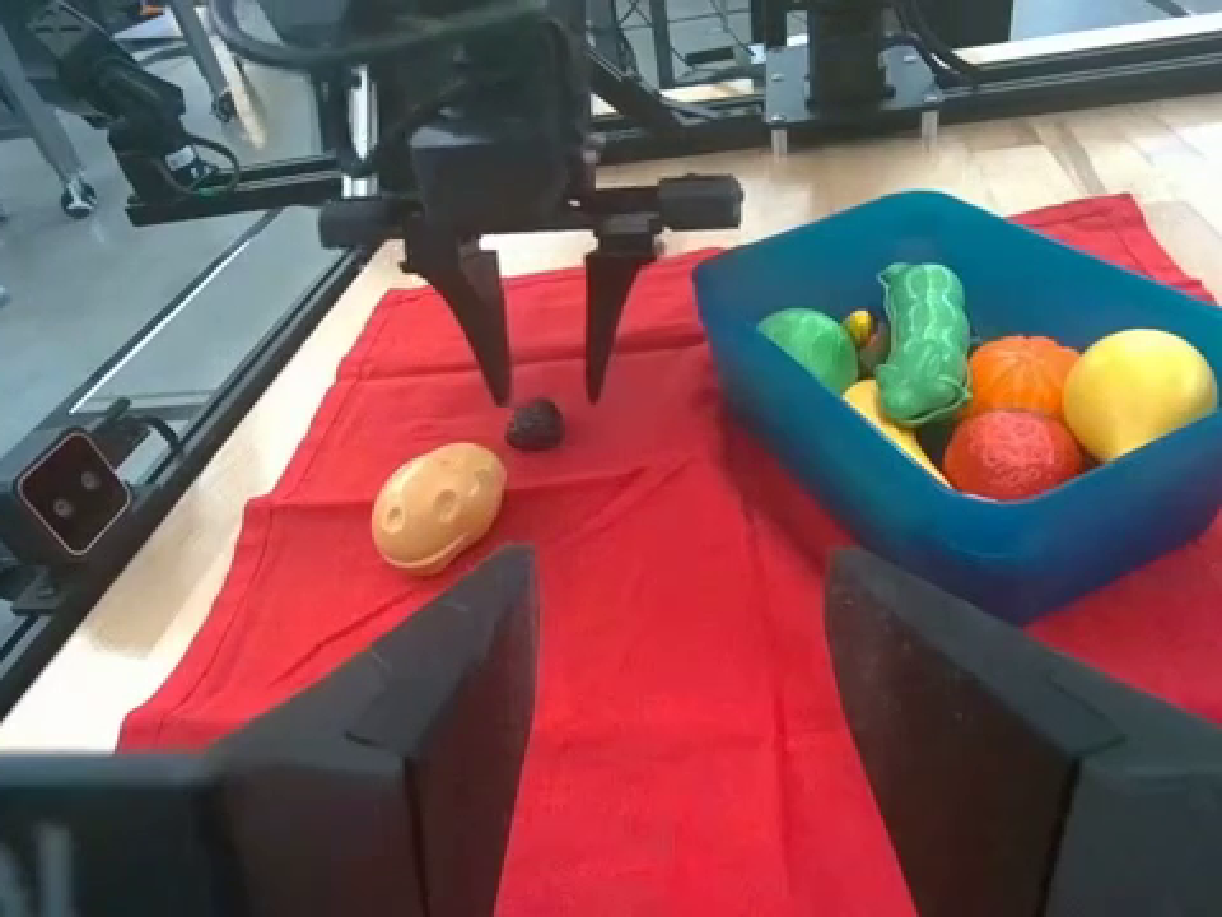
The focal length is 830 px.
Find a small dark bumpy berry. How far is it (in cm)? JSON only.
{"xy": [533, 434], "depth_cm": 37.8}
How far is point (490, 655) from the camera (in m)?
0.076
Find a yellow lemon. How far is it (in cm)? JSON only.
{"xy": [1139, 385], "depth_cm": 25.7}
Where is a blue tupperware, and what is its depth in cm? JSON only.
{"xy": [1019, 556], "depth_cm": 23.0}
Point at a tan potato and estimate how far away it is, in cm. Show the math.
Position in the image: (439, 505)
Endpoints: (379, 551), (498, 456)
Size in pixels = sqrt((498 - 379)**2 + (551 - 456)**2) = 152 px
Real size ~ 5.9 cm
Depth = focal length * real size / size in pixels = 830 * 5.9 / 152 = 32.2 cm
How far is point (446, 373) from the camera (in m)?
0.454
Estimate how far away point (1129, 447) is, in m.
0.255
